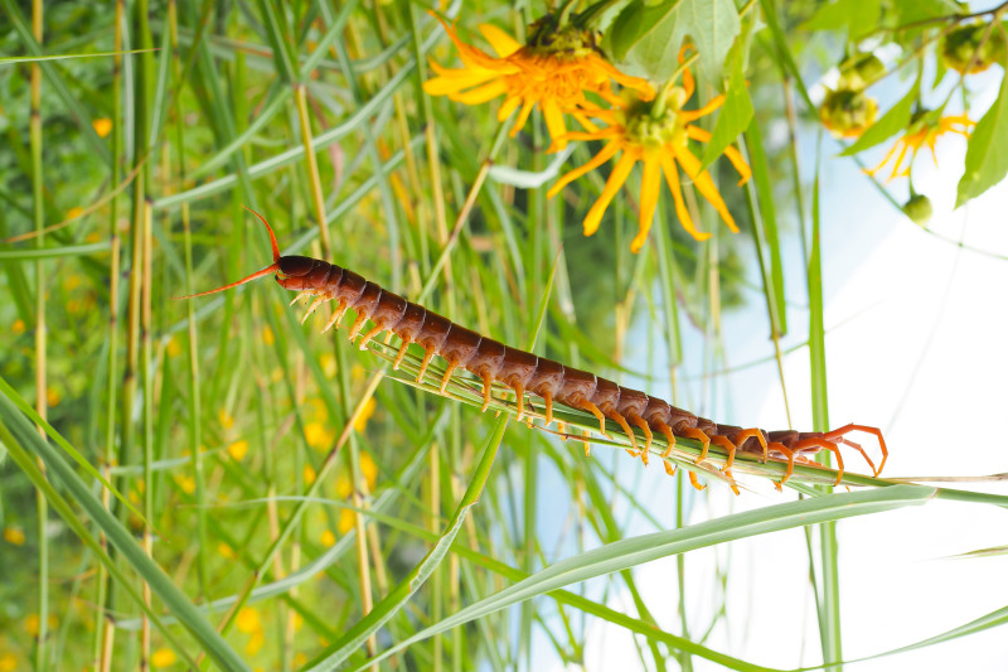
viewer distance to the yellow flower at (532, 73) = 22 cm.
